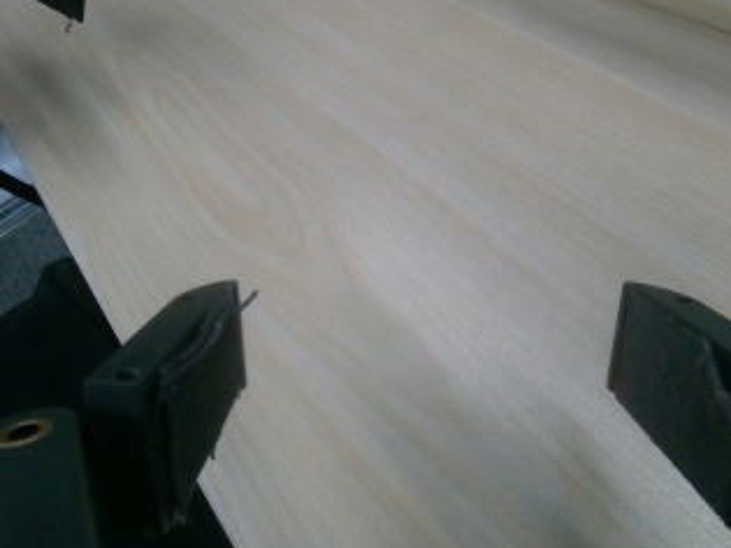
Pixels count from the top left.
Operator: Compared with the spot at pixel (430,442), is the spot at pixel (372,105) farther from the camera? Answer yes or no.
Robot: Yes.
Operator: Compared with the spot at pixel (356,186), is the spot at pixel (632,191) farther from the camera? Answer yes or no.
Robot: No.
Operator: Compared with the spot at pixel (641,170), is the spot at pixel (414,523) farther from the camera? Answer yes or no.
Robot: No.
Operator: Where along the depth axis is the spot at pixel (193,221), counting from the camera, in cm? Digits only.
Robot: 18.9
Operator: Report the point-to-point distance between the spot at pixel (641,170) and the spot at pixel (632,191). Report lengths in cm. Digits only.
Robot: 0.9
